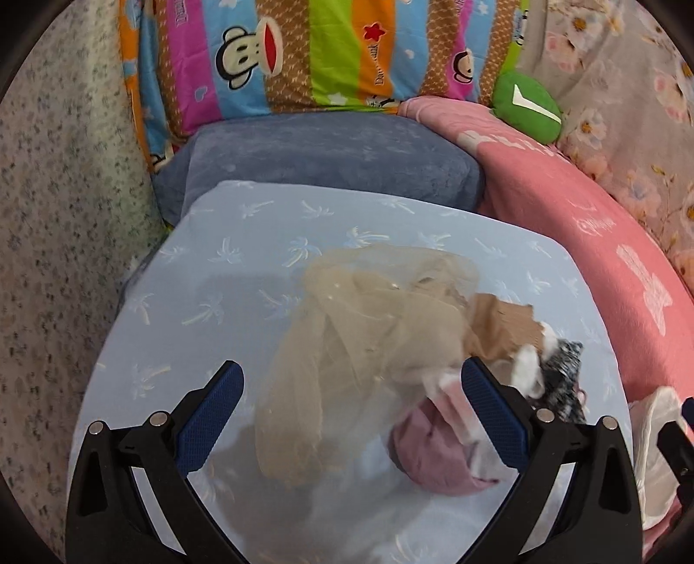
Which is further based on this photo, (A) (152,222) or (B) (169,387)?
(A) (152,222)

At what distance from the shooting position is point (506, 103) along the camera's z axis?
0.796m

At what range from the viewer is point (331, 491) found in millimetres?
152

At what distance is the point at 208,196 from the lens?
37.1 cm

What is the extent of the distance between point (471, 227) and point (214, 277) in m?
0.359

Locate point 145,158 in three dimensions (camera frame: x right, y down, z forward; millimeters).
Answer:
(-566, -341, 500)

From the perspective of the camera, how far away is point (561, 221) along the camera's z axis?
41.3 centimetres

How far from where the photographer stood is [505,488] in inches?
5.94

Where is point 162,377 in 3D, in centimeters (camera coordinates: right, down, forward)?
(-17.4, 8.6, 18.7)

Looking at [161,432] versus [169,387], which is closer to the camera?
[161,432]

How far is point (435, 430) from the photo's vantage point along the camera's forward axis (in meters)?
0.156

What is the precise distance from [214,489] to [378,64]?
0.973 metres

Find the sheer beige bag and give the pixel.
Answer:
[347, 356]

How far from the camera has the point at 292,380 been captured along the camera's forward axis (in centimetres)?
20.4

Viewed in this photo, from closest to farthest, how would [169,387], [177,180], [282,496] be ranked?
[282,496], [169,387], [177,180]

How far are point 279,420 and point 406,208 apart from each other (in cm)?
32.3

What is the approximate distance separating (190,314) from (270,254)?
11.4cm

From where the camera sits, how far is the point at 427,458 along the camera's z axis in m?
0.146
